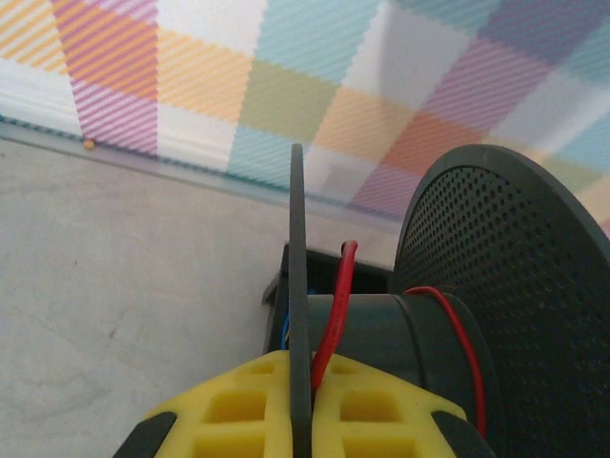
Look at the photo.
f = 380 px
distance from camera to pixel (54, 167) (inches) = 16.2
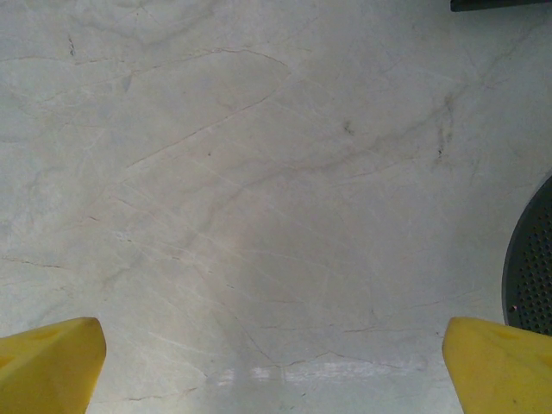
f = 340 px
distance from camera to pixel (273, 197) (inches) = 8.3
